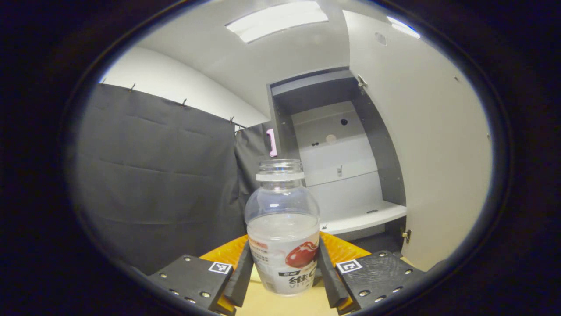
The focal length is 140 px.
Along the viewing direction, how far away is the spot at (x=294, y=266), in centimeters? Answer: roughly 7.7 cm
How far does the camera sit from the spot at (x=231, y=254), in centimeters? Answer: roughly 8.6 cm
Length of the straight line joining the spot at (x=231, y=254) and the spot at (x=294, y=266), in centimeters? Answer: roughly 5.2 cm
